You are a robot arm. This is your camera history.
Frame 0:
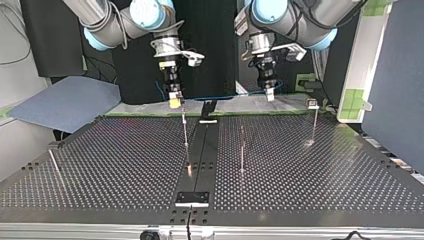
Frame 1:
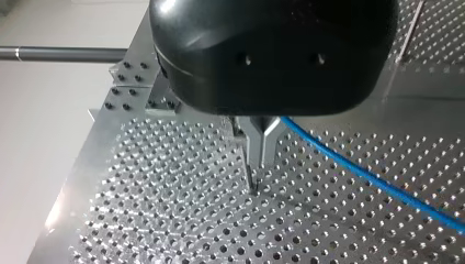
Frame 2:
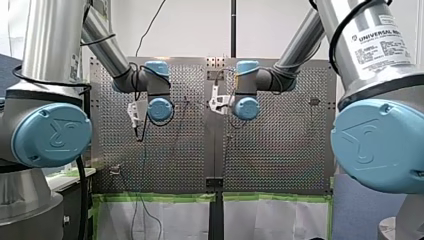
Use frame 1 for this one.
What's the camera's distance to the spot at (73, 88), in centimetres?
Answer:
163.7
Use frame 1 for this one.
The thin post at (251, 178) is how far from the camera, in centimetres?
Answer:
39.9
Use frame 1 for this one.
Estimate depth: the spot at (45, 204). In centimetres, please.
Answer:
131.3
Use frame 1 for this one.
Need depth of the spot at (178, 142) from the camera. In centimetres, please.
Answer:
47.0
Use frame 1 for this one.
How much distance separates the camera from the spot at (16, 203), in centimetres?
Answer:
133.5
